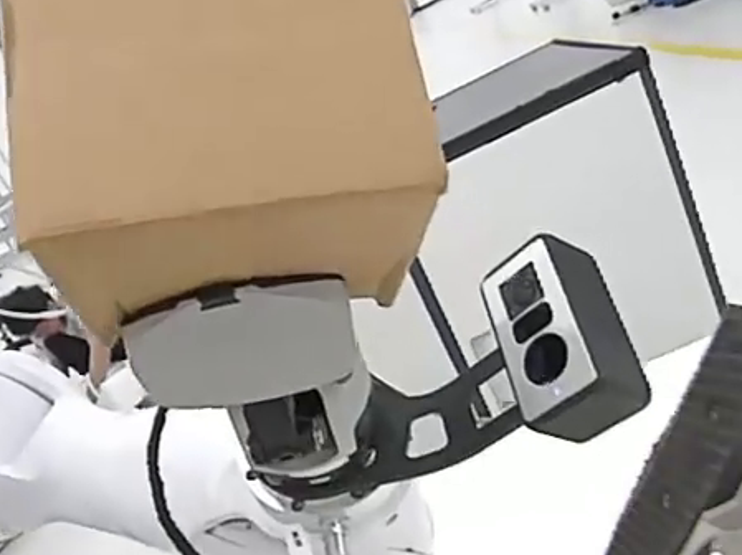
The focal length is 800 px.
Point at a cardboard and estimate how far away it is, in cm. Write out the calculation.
Pixel: (214, 80)
Opposite edges: (9, 122), (423, 78)
Size in pixels = √((423 - 9)² + (122 - 78)²) = 416 px
Real size ≈ 7.8 cm
Depth = focal length × real size / size in pixels = 800 × 7.8 / 416 = 15.0 cm
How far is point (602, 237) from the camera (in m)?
1.08
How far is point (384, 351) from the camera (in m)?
1.19
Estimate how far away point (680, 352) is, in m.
0.78
